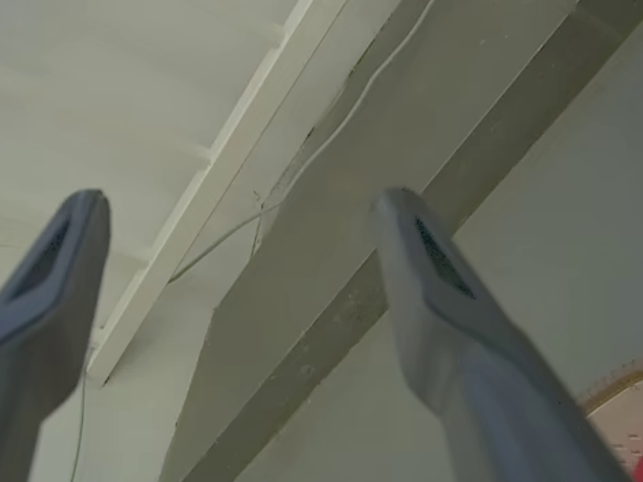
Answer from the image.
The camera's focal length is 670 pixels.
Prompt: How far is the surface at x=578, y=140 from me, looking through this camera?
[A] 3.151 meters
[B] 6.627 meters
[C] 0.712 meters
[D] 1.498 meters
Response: C

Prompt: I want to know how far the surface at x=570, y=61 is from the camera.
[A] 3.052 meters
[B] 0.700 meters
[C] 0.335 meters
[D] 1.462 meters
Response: B

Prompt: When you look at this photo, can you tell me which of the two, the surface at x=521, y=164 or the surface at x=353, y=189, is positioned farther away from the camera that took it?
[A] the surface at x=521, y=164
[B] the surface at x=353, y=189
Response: B

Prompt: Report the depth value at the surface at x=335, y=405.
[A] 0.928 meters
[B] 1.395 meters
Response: A

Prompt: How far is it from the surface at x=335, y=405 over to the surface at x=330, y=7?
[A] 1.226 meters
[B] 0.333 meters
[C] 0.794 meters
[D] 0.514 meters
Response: D

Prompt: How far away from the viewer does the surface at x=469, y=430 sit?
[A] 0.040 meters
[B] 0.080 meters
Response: B

